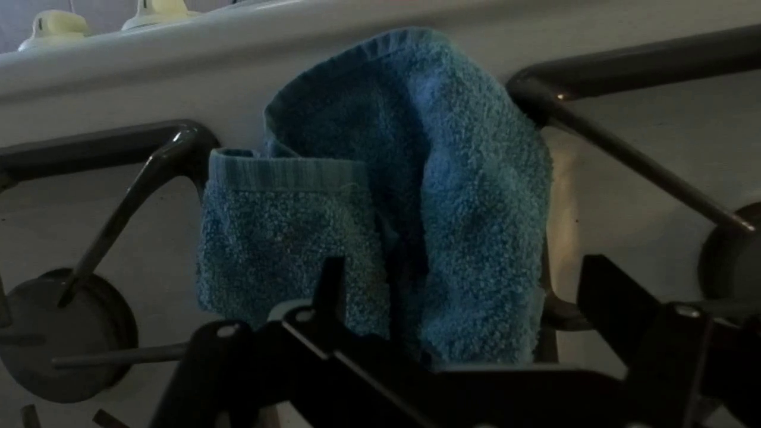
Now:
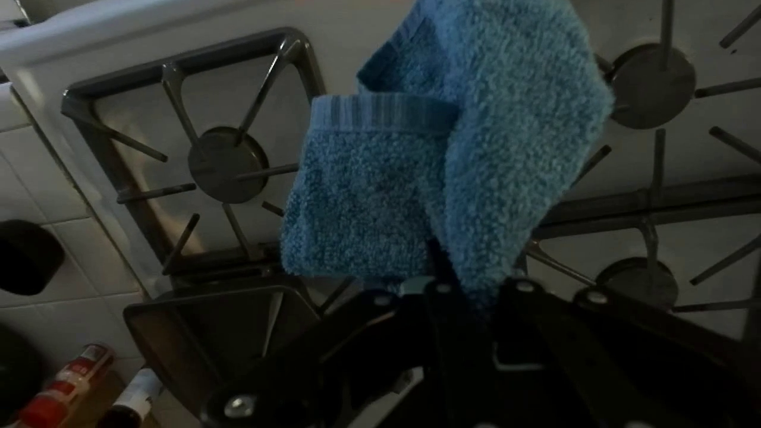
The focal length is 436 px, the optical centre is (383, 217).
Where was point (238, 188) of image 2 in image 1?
[69, 378]
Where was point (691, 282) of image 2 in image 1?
out of view
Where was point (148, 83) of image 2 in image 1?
out of view
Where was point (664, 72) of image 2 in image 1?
out of view
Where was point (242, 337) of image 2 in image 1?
out of view
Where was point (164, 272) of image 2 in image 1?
out of view
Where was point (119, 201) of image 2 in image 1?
out of view
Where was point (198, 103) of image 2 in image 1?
[31, 229]
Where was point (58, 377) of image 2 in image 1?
out of view
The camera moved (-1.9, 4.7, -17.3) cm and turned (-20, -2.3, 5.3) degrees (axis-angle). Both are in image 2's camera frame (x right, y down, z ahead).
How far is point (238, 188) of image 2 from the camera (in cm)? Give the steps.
Match in image 1: (69, 378)
Lens distortion: small
With the camera's turn undone = (69, 378) rotated by (20, 2.3, -5.3) degrees = (123, 242)
Parallax in x = 123 - 238 = -115 px
Pixels from centre = 123 - 383 = -260 px
Depth = (focal length * move right - pixels from centre * move ahead) / parallax = (436 * (-1.9) - (-260) * (-17.3)) / (-115) = (-828.4 - 4498) / (-115) = -5326.4 / (-115) = 46.3 cm
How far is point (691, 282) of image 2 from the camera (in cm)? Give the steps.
Match in image 1: out of view, so can't triangulate
Depth: about 44.3 cm
